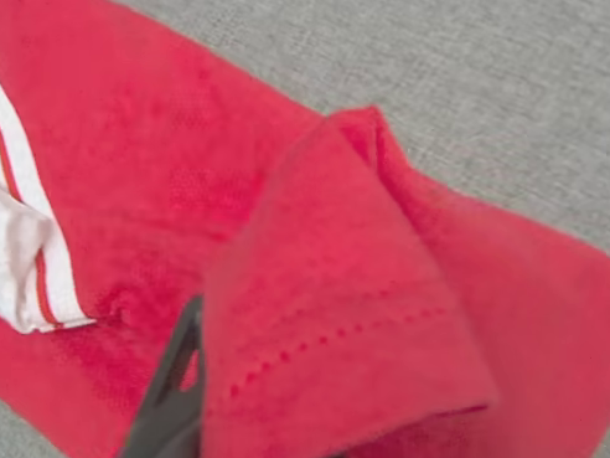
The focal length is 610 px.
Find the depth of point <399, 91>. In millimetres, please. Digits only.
191
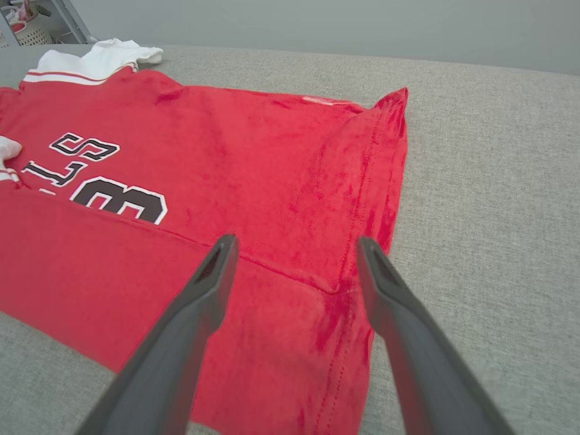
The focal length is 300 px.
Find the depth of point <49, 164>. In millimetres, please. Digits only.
252
